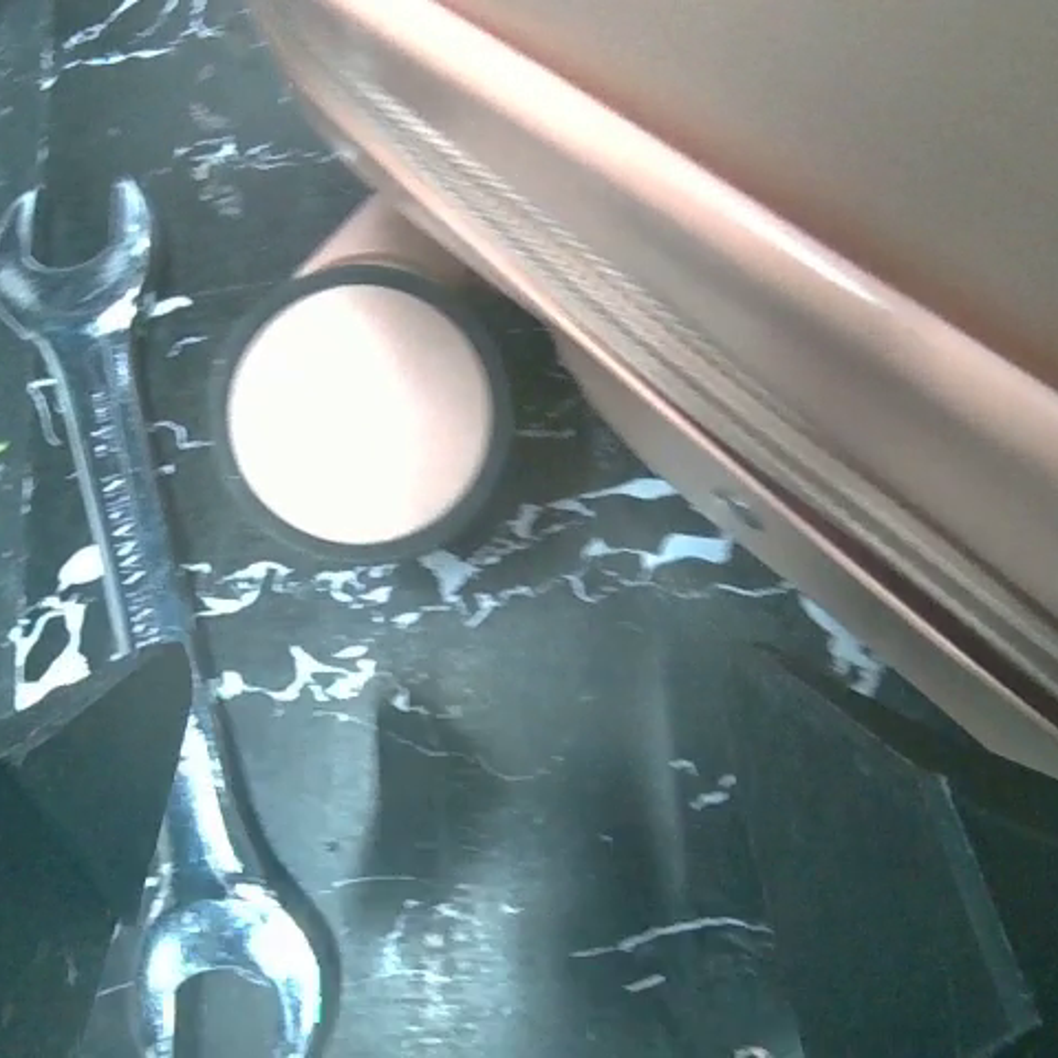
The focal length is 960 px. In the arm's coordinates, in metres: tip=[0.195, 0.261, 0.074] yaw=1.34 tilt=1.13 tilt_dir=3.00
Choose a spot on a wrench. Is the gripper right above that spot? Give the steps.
Wrench: at (219, 924)
Going straight down, the gripper lands at: (502, 693)
Gap right in the image: about -0.062 m
Gap up in the image: about -0.047 m
Image right, in the arm's axes = (cos(yaw), sin(yaw)) = (cos(1.34), sin(1.34)) = (0.229, 0.973)
Image up, in the arm's axes = (-sin(yaw), cos(yaw)) = (-0.973, 0.229)
Move = gap right * image right + gap up * image up = -0.062 * (0.229, 0.973) + (-0.047) * (-0.973, 0.229) = (0.032, -0.071) m
Target = tip + move = (0.195, 0.261) + (0.032, -0.071) = (0.227, 0.190) m
Length of the move = sqrt(0.032^2 + (-0.071)^2) = 0.078 m
Lined up (within 0.02 m)? 0.078 >= 0.02, so no
